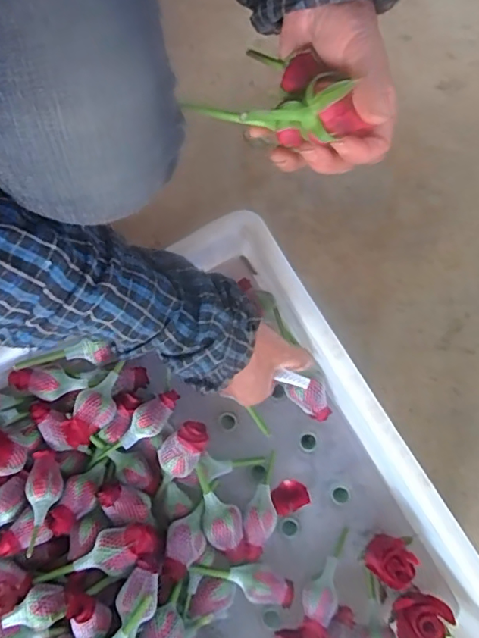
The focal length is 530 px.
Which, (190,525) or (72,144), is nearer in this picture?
(72,144)

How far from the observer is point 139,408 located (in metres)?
0.48

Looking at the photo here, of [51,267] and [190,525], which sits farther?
[190,525]

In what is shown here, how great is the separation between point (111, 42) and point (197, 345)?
22.2 centimetres

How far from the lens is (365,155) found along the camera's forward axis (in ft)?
1.10

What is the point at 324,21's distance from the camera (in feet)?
1.05

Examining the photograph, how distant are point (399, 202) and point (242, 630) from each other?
1.670 feet

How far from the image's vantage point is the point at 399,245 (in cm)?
64.6

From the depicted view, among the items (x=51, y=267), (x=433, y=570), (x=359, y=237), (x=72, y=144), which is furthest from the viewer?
(x=359, y=237)

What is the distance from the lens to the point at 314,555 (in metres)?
0.51

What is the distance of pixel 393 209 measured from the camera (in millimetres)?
668

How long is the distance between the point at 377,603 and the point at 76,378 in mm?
338

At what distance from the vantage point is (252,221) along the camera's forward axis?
0.48 meters

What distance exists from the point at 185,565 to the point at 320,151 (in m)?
0.35

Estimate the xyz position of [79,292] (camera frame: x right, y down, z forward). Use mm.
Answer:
(-98, -17, 319)

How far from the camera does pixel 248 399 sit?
46.1 centimetres

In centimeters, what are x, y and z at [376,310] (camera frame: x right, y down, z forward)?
(16.4, -1.1, 64.3)

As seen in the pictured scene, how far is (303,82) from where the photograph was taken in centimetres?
33.7

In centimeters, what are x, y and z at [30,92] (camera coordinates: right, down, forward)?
(-8.8, -9.6, 21.6)

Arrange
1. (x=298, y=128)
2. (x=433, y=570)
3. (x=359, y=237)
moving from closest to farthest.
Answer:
(x=298, y=128), (x=433, y=570), (x=359, y=237)

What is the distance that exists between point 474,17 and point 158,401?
662 mm

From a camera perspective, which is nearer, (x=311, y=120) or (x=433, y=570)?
(x=311, y=120)

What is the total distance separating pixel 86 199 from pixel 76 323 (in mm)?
105
